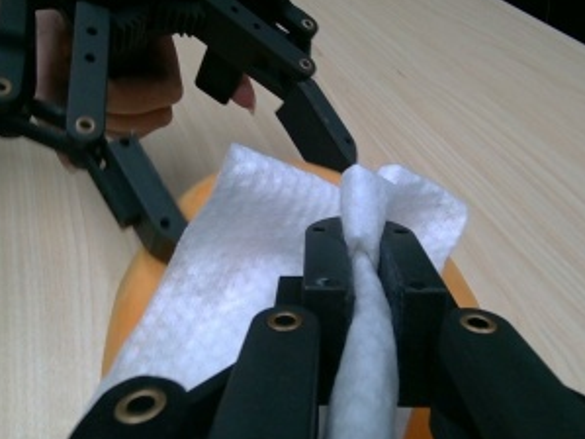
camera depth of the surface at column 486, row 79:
39.8 cm
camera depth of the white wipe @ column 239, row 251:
11.0 cm
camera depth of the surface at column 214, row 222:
10.9 cm
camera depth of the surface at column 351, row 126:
32.9 cm
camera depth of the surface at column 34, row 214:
25.0 cm
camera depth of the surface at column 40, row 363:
19.1 cm
